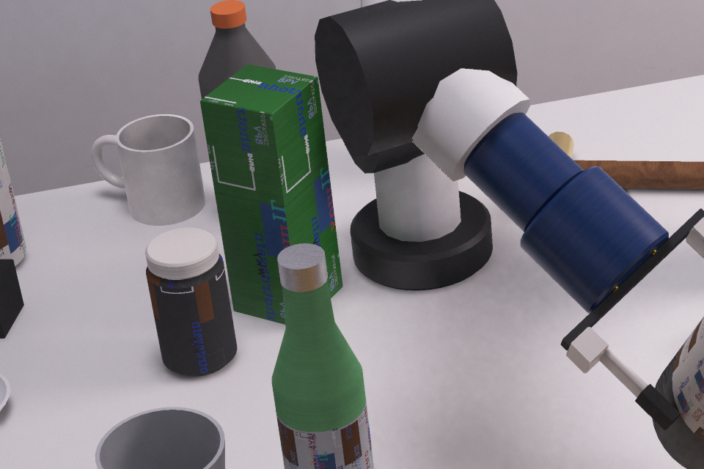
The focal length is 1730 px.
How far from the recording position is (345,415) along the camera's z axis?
1116 millimetres

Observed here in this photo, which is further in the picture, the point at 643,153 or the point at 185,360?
the point at 643,153

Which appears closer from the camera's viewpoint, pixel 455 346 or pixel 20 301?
pixel 455 346

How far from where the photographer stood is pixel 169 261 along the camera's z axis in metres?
1.32

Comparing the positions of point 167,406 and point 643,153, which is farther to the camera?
point 643,153

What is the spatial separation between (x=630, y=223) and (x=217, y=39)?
21.74 inches

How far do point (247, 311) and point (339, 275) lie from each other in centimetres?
8.3

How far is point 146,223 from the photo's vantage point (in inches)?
62.61

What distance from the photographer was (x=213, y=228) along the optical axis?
1573 millimetres

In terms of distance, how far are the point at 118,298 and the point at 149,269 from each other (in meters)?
0.16

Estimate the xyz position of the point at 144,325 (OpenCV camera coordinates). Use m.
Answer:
(-0.174, 0.077, 1.449)

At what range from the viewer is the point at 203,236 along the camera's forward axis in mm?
1352

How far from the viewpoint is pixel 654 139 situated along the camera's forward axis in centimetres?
163.4

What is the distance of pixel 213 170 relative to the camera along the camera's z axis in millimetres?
1381

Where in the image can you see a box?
[269, 181]

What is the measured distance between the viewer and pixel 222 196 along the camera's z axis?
139.0cm

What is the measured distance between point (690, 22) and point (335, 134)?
0.42 metres

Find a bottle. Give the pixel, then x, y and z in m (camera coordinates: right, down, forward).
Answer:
(317, 374), at (-0.022, 0.089, 1.101)

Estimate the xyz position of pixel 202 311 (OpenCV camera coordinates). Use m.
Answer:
(-0.117, 0.060, 1.342)
